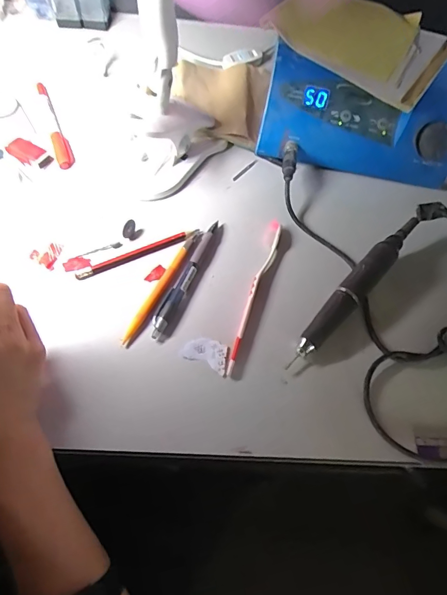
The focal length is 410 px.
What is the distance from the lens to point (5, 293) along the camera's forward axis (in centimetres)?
31.0

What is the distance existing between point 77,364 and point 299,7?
1.459 feet

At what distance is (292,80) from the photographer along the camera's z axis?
430 mm

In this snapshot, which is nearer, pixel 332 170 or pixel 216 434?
pixel 216 434

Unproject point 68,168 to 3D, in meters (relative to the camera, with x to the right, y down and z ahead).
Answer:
(-0.171, -0.143, 0.459)

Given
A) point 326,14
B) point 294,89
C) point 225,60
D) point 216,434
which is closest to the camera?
point 216,434

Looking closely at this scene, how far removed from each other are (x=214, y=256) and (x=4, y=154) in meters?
0.260

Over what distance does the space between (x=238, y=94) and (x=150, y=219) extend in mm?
208

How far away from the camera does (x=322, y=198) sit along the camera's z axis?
46.8cm

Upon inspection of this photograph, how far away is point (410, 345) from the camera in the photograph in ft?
1.293

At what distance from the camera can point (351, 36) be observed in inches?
19.99

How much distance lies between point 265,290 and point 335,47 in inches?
13.23

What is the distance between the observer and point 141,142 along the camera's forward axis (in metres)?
0.454

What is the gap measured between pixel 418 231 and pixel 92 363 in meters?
0.364

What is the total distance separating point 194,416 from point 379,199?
317 mm

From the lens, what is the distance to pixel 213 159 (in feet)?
1.566

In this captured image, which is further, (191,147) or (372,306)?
(191,147)

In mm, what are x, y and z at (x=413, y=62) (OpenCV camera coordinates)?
(206, -255, 449)

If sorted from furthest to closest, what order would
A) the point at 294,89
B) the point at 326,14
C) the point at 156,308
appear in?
the point at 326,14 → the point at 294,89 → the point at 156,308

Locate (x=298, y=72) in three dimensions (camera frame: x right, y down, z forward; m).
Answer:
(0.078, -0.233, 0.429)

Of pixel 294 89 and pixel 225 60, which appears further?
pixel 225 60

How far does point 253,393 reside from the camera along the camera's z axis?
36.7cm

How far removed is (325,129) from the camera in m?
0.447
